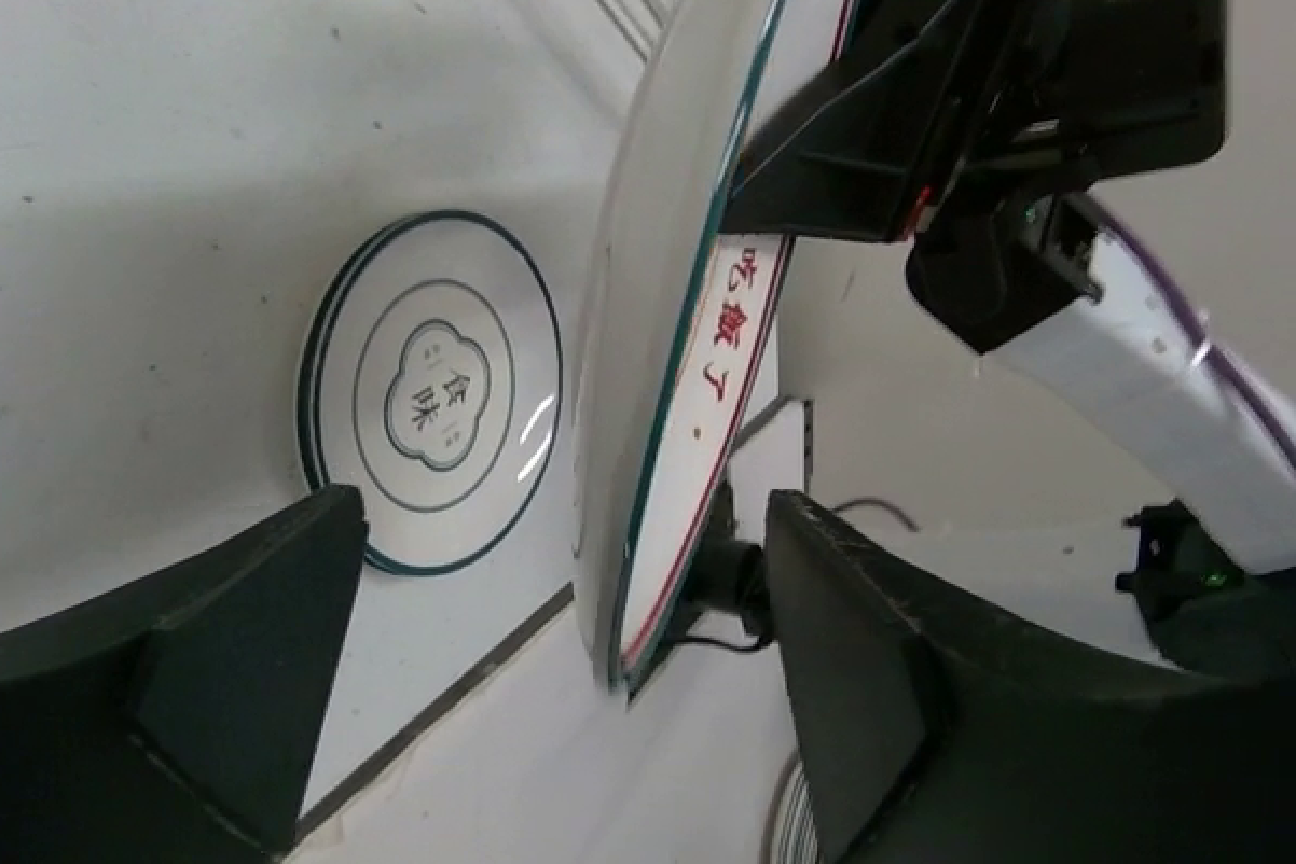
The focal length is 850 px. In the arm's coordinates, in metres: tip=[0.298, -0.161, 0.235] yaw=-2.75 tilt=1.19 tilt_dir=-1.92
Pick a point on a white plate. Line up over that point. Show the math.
White plate: pixel (430, 369)
Going straight down, the gripper lands at: (559, 506)
Error right in the image ≈ 0.203 m, ignoring height (the point only appears left of the landing spot because of the viewpoint)
Error up in the image ≈ 0.002 m
Image right, in the arm's axes = (cos(yaw), sin(yaw)) = (cos(-2.75), sin(-2.75)) = (-0.924, -0.382)
Image up, in the arm's axes = (-sin(yaw), cos(yaw)) = (0.382, -0.924)
Move = error right × image right + error up × image up = 0.203 × (-0.924, -0.382) + 0.002 × (0.382, -0.924) = (-0.187, -0.079) m
New position = tip + move = (0.298, -0.161) + (-0.187, -0.079) = (0.111, -0.240) m
Length of the move = √((-0.187)² + (-0.079)²) = 0.203 m
Lined up already (within 0.02 m)? 0.203 ≥ 0.02, so no
